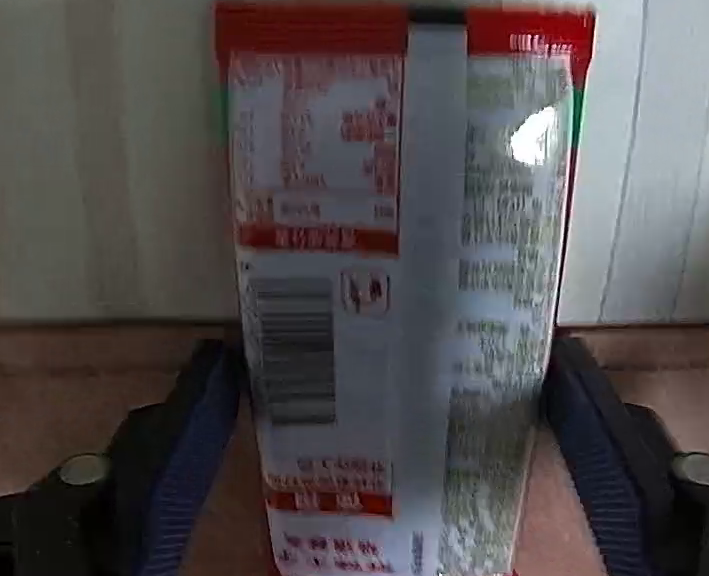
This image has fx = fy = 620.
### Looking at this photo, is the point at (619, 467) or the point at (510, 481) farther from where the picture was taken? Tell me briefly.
Probably the point at (510, 481).

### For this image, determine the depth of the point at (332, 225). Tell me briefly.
Somewhere near 9.7 cm.

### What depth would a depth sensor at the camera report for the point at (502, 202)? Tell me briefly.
9.4 cm, roughly.

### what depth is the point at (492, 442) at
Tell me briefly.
Roughly 11.2 cm.

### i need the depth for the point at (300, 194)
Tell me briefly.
Roughly 9.5 cm.

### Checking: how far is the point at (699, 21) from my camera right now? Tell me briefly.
I'd say 10.4 cm.

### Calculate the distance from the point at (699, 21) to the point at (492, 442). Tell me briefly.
Somewhere around 9.4 cm.

